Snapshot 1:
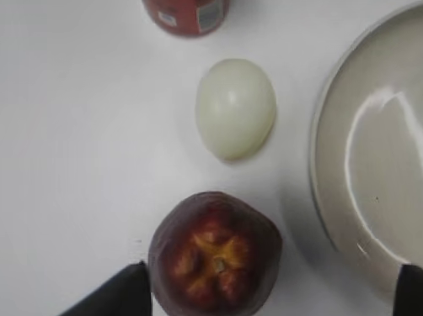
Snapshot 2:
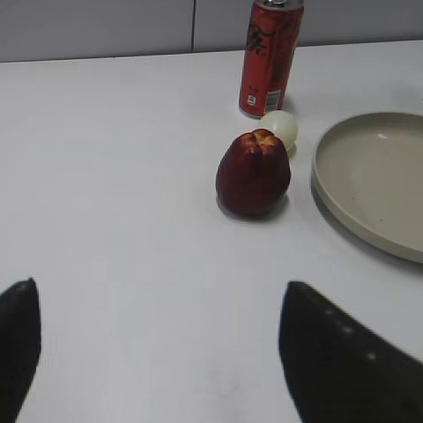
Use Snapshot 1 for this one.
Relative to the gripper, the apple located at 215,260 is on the left.
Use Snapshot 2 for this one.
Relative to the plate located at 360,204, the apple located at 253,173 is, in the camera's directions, 12.1 centimetres to the left, 3.0 centimetres up and 4.1 centimetres back.
